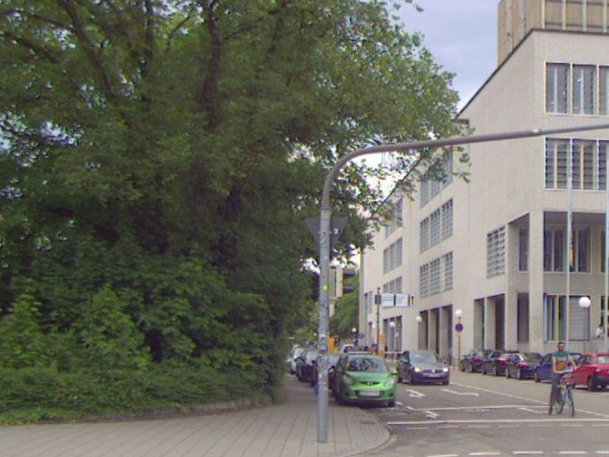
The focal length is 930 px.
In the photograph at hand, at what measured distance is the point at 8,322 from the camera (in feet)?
65.9

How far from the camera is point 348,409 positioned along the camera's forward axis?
2318 centimetres

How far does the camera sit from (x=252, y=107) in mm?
23244

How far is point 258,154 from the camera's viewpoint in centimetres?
2288

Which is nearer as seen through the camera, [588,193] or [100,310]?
[100,310]

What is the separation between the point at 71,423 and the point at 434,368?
24489mm

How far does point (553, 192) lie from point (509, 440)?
128 feet

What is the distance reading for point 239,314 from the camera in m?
26.0

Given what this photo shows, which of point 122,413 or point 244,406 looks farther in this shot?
point 244,406

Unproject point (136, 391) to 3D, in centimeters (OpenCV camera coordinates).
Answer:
(-363, 344, 2059)

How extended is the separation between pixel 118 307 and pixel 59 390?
9.17 ft

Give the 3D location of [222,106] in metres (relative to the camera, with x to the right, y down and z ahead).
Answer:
(-2.09, -3.04, 25.36)

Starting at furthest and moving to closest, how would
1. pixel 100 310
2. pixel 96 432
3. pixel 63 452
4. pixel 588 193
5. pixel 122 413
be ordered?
pixel 588 193
pixel 100 310
pixel 122 413
pixel 96 432
pixel 63 452

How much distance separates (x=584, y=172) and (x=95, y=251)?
121 ft

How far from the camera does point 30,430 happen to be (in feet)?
53.7

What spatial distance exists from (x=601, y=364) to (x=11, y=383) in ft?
78.5

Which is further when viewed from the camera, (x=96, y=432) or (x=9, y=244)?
(x=9, y=244)

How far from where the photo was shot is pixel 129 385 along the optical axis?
67.3 ft

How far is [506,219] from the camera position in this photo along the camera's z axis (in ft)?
189

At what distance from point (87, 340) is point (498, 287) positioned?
1711 inches

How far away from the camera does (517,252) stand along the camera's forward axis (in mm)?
57602

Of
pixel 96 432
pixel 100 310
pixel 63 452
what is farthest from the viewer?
pixel 100 310

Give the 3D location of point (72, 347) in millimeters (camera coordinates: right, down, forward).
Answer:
(-5093, 2572, 21255)
